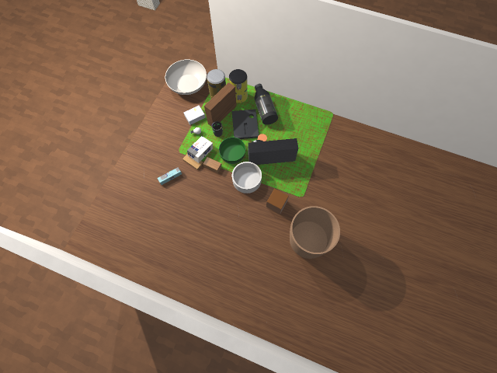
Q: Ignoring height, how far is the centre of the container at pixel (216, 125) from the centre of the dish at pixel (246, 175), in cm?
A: 21.9
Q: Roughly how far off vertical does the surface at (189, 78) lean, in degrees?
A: 88
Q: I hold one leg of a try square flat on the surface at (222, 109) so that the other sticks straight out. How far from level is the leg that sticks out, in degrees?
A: 0
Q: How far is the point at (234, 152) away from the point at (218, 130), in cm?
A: 9.6
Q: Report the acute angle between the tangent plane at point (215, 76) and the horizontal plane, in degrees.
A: 0
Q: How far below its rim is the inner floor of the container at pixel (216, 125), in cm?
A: 4.3
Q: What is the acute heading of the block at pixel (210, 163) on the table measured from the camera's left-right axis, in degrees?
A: 27
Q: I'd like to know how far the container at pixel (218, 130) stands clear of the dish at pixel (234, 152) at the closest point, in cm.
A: 3.4
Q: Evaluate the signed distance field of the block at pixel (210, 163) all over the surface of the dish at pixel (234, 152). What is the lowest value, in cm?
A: 1.7
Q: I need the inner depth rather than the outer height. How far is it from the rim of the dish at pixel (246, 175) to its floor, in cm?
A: 3.3
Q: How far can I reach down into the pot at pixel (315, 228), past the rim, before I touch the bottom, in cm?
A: 12.0
